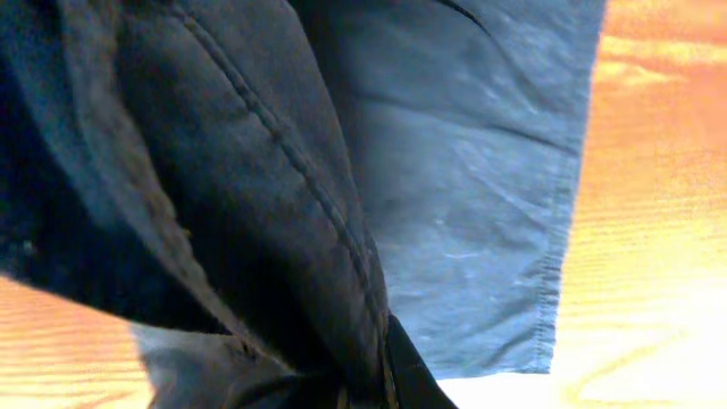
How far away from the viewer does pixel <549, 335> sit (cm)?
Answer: Roughly 26.6 cm from the viewpoint.
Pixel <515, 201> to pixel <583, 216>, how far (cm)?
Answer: Looks like 4.9 cm.
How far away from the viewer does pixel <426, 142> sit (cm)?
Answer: Roughly 23.7 cm.
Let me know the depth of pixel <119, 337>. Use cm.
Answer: Looks like 24.5 cm.
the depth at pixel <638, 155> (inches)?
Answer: Maybe 9.5 in.
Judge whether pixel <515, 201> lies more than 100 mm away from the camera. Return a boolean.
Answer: True
